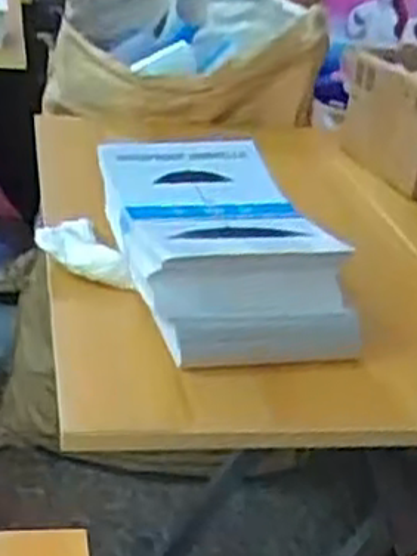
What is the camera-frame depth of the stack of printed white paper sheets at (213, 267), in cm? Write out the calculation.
Edge pixels: (116, 246), (352, 248)
True span across the view ~ 15.8 cm
Apparent span = sqrt((352 - 116)**2 + (248 - 246)**2) = 236 px
Focal length ~ 960 px
Distance from the camera = focal length * true span / apparent span = 960 * 15.8 / 236 = 64.3 cm
